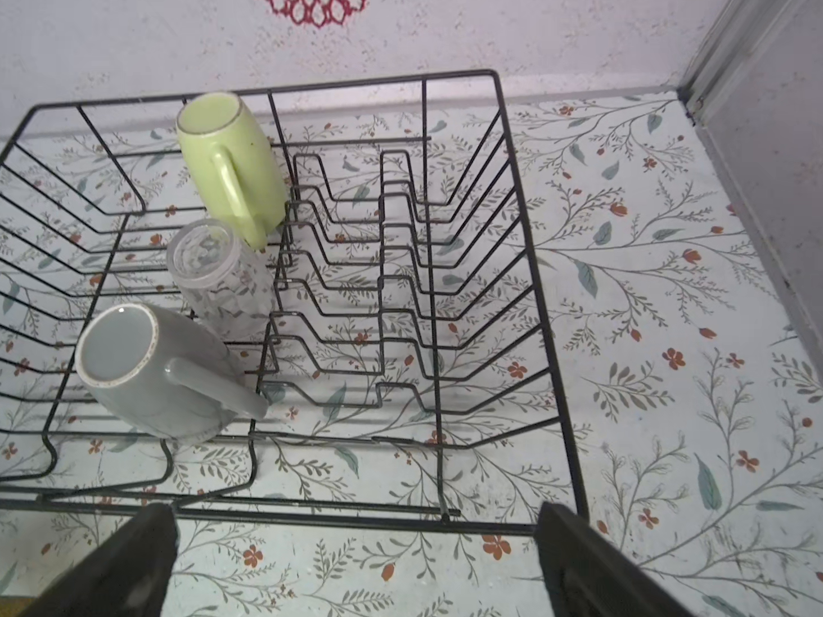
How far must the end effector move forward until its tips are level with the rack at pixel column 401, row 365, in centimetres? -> 22.3 centimetres.
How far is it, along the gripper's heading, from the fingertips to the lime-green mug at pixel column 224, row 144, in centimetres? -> 27.2 centimetres.
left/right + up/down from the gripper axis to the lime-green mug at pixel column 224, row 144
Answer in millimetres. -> 112 millimetres left and 65 millimetres up.
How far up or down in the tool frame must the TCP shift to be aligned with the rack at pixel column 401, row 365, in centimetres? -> 10.3 centimetres down.
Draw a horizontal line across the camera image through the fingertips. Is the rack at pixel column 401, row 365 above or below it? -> Above.
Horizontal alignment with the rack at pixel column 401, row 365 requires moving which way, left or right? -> Right.
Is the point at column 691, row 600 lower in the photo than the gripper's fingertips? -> Yes.
